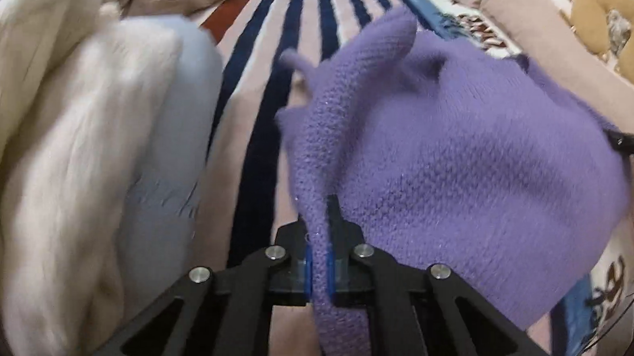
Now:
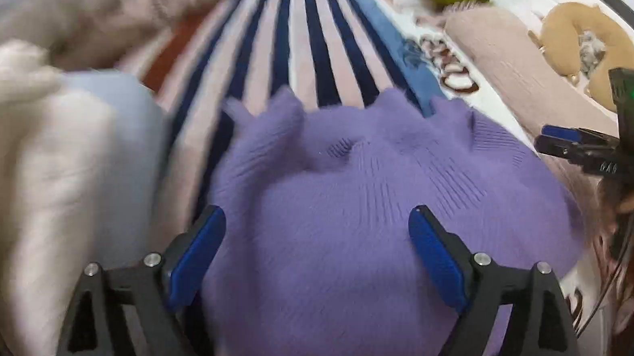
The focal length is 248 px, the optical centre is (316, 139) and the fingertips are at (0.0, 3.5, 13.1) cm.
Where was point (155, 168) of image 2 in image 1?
[211, 111]
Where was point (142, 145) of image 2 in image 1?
[201, 84]
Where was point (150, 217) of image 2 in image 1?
[206, 156]
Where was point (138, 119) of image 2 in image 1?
[199, 59]
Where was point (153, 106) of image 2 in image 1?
[212, 51]
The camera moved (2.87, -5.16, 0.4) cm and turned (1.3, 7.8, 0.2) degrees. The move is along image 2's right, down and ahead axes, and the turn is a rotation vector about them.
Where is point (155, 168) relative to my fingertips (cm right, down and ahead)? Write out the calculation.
Match in image 1: (211, 111)
Lens distortion: too large to triangulate
Depth by eye ≈ 22.0 cm
Right of the camera ≈ -17.0 cm
Down from the camera ≈ 3.1 cm
From the fingertips = (right, down, depth) − fingertips = (-17.0, 3.1, 22.0) − (0.0, 3.5, 13.1) = (-17.0, -0.4, 8.9) cm
Between the fingers? no
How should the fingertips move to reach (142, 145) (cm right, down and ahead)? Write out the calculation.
Match in image 1: (201, 84)
Lens distortion: too large to triangulate
Depth by eye ≈ 19.3 cm
Right of the camera ≈ -16.6 cm
Down from the camera ≈ 0.6 cm
From the fingertips = (right, down, depth) − fingertips = (-16.6, 0.6, 19.3) − (0.0, 3.5, 13.1) = (-16.6, -2.9, 6.2) cm
Between the fingers? no
